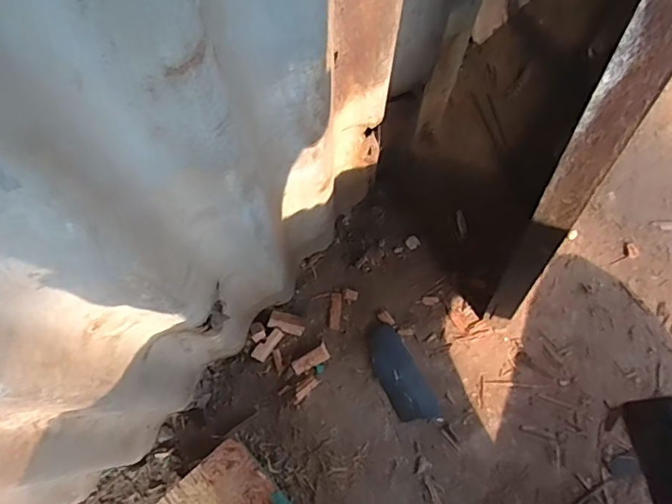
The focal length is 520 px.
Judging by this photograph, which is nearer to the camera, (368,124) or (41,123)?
(41,123)

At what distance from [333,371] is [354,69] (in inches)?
12.97

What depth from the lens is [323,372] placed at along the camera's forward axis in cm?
58.0

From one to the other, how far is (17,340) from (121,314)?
8.0 cm

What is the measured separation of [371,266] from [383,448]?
0.667ft

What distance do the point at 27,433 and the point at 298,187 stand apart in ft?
0.845

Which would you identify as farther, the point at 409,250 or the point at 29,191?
the point at 409,250

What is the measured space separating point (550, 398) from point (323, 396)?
250mm

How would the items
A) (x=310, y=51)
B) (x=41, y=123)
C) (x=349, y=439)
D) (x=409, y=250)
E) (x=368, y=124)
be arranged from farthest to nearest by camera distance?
1. (x=409, y=250)
2. (x=349, y=439)
3. (x=368, y=124)
4. (x=310, y=51)
5. (x=41, y=123)

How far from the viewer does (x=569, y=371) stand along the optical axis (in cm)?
59.9

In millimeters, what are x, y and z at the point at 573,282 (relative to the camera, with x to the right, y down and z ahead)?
(282, 36, 638)

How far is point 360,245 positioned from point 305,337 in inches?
5.05

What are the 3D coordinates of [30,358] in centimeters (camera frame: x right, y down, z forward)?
(-14.3, 5.0, 23.9)

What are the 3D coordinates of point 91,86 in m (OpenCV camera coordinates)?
(-0.086, -0.058, 0.181)

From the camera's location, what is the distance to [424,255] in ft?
2.081

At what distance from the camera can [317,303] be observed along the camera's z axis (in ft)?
1.992

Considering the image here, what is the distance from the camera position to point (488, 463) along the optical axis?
1.839 ft

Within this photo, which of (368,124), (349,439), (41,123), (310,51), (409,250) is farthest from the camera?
(409,250)

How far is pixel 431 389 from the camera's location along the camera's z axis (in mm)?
583

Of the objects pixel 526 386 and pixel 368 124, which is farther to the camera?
pixel 526 386

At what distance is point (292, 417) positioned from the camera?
1.861ft

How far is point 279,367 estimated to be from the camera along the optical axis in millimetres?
585

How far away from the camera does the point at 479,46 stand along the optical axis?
29.30 inches
